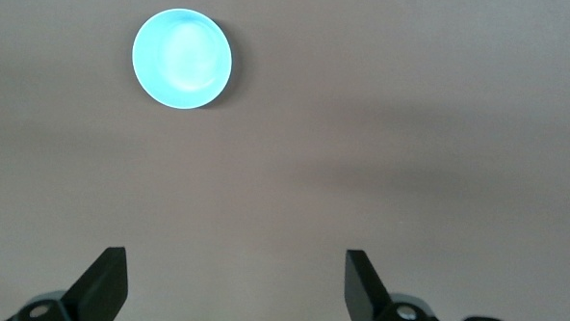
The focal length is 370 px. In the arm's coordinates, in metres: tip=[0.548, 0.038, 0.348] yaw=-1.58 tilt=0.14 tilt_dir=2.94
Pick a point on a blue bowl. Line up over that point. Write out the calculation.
Blue bowl: pixel (182, 60)
Spot straight below the gripper: (260, 101)
Gap right in the image ~ -0.102 m
Gap up in the image ~ 0.056 m
Image right, in the arm's axes = (cos(yaw), sin(yaw)) = (cos(-1.58), sin(-1.58)) = (-0.009, -1.000)
Image up, in the arm's axes = (-sin(yaw), cos(yaw)) = (1.000, -0.009)
Move = gap right * image right + gap up * image up = -0.102 * (-0.009, -1.000) + 0.056 * (1.000, -0.009) = (0.057, 0.101) m
Goal = tip + move = (0.548, 0.038) + (0.057, 0.101) = (0.605, 0.139) m
Distance to move = sqrt(0.057**2 + 0.101**2) = 0.116 m
Lined up before moving (within 0.02 m)? 0.116 >= 0.02, so no
